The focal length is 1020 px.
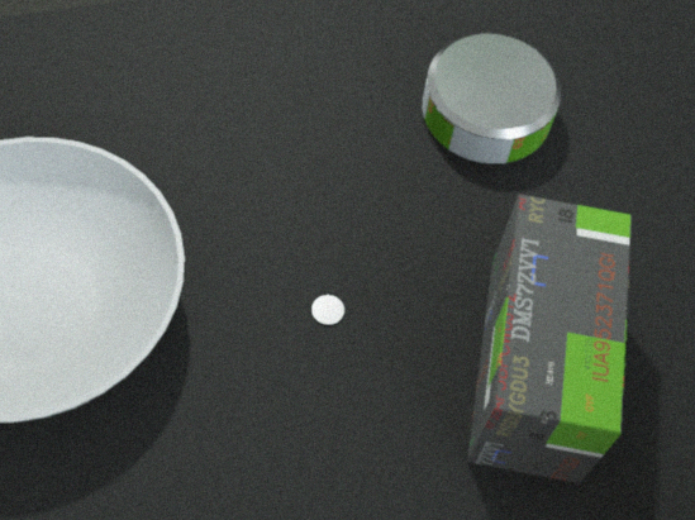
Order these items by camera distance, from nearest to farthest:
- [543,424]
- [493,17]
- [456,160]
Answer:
[543,424] → [456,160] → [493,17]

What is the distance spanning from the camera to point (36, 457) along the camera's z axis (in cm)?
53.8

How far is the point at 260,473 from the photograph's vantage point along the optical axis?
54.1cm

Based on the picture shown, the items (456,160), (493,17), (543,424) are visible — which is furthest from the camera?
(493,17)

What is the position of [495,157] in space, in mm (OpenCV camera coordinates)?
(93, -64, 640)

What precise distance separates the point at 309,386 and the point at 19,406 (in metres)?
0.15

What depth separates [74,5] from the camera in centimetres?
152.6

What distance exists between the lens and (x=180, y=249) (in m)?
0.56

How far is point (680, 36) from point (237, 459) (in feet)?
1.42

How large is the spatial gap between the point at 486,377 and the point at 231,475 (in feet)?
0.47

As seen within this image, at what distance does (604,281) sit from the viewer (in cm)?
52.3

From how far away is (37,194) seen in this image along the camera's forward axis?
601mm

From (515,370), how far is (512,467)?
0.255 feet

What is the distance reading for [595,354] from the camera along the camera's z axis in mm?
502

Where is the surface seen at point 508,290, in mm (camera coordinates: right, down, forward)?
(82, 15, 517)

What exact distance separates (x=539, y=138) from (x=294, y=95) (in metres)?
0.16

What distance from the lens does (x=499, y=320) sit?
527 millimetres

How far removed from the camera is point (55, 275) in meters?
0.59

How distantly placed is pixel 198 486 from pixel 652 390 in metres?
0.26

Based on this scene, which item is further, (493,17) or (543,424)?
(493,17)

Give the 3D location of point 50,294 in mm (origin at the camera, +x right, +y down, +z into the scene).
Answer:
(-169, 19, 582)

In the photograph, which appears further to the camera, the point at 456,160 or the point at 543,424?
the point at 456,160
